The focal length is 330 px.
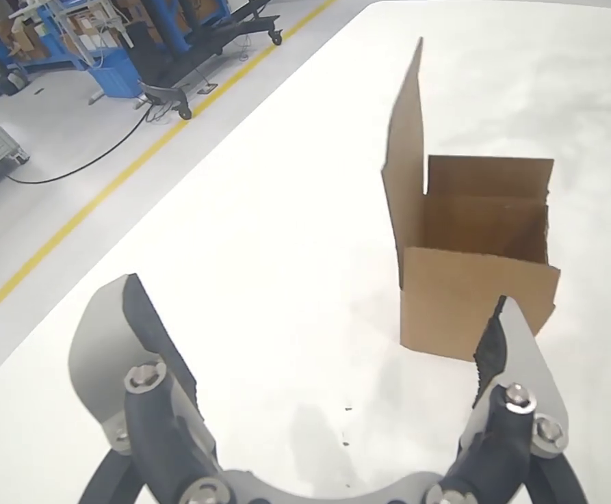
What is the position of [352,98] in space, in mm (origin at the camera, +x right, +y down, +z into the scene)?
(69, -225, 496)

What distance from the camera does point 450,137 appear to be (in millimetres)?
386

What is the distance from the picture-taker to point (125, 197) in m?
1.749

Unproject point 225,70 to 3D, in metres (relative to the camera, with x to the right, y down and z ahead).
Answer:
(-0.576, -1.312, 2.514)

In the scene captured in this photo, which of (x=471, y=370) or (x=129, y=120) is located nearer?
(x=471, y=370)

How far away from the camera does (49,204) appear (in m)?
1.965

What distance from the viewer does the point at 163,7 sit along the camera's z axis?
2.451 metres

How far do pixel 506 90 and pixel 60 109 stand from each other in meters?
3.824

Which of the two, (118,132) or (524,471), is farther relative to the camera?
(118,132)

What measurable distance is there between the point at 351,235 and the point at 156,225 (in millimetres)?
245

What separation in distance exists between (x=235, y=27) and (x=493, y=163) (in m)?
2.845

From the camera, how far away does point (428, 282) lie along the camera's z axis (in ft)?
0.546

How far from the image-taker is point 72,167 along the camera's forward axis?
2198mm

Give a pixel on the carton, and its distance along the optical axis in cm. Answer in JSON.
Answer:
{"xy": [466, 303], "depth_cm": 16.8}

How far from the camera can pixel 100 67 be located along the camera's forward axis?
8.682ft

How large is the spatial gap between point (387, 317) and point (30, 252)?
2039 mm

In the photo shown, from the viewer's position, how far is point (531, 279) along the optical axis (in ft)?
0.451
